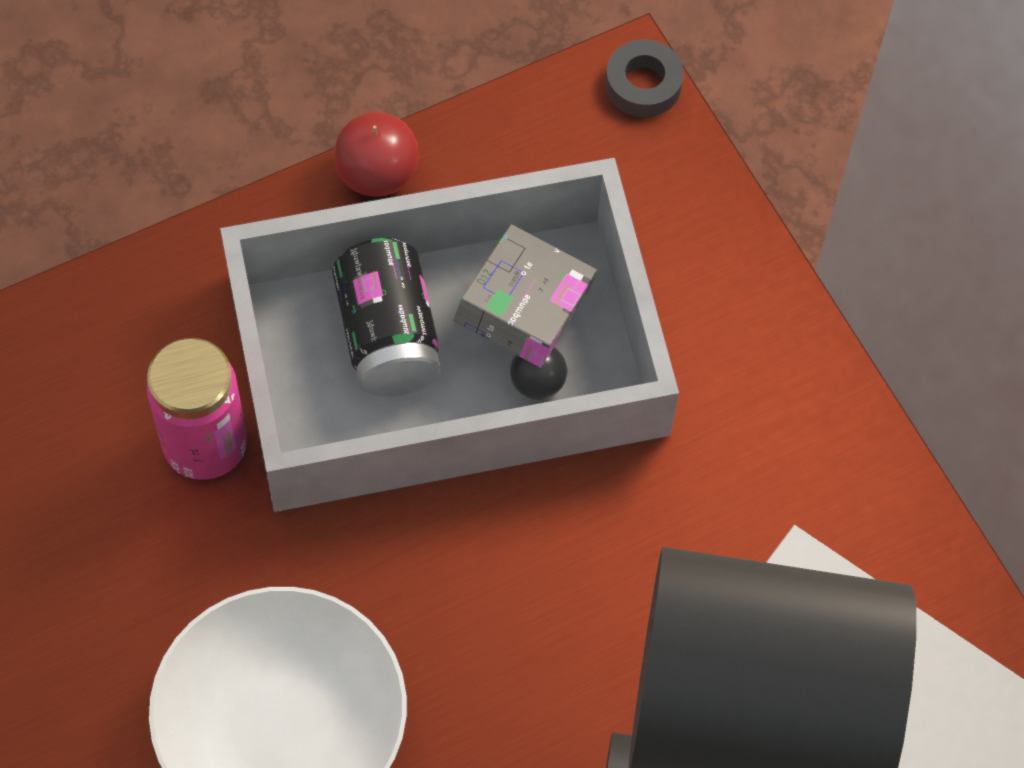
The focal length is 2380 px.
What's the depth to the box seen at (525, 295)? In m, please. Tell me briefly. The z-distance from the camera to the box seen at (525, 295) is 1.75 m.
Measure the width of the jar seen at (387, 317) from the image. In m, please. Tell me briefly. A grasp on the jar seen at (387, 317) requires a jaw opening of about 0.06 m.
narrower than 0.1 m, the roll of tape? Yep
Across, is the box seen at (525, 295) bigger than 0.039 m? Yep
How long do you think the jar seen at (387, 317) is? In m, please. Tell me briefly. The physical length of the jar seen at (387, 317) comes to roughly 0.12 m.
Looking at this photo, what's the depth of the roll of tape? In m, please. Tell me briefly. The roll of tape appears at a camera distance of 1.90 m.
